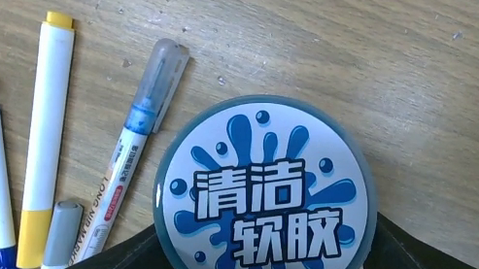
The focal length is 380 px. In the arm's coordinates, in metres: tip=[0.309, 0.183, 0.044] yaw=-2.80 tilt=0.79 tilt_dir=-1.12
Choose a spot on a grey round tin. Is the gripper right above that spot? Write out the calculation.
Grey round tin: at (264, 204)
Spot straight below the gripper: (273, 217)
Offset right in the image ~ 0.005 m (measured in the arm's xy plane; from this camera angle, the point appears left of the landing spot)
Offset up in the image ~ 0.013 m
Image right, in the arm's axes = (cos(yaw), sin(yaw)) = (cos(-2.80), sin(-2.80)) = (-0.942, -0.335)
Image up, in the arm's axes = (-sin(yaw), cos(yaw)) = (0.335, -0.942)
Move = offset right * image right + offset up * image up = 0.005 * (-0.942, -0.335) + 0.013 * (0.335, -0.942) = (0.000, -0.014) m
Goal = tip + move = (0.309, 0.183) + (0.000, -0.014) = (0.309, 0.169) m
Length of the move = sqrt(0.000**2 + (-0.014)**2) = 0.014 m
Lined up (within 0.02 m)? 0.014 < 0.02, so yes
